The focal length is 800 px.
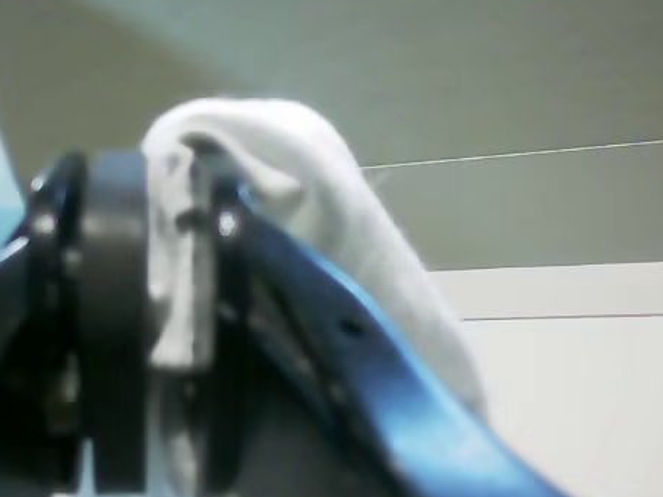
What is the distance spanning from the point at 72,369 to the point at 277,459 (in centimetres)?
2.9

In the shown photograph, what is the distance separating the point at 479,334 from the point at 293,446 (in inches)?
20.03

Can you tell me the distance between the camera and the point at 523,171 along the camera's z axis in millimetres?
582

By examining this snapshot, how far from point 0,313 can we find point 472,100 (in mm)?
496

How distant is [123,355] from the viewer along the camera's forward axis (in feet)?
0.322

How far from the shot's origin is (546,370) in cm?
54.9

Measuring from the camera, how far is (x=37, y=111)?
0.590 m

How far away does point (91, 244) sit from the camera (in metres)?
0.097

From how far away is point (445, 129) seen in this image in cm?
56.9

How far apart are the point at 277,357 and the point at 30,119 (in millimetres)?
566

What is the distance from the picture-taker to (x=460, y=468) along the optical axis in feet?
0.227

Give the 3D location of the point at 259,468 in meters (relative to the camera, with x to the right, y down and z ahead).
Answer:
(-0.009, 0.026, 0.096)

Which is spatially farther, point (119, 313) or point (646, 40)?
point (646, 40)

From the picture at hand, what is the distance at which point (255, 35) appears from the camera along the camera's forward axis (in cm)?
53.8

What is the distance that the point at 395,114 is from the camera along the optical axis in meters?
0.565

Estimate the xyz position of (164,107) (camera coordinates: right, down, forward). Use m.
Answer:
(-0.124, -0.103, 0.577)

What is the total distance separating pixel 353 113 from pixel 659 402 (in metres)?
0.265

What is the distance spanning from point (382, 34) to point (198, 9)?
4.83 inches

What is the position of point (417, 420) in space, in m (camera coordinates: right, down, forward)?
(0.007, 0.016, 0.074)
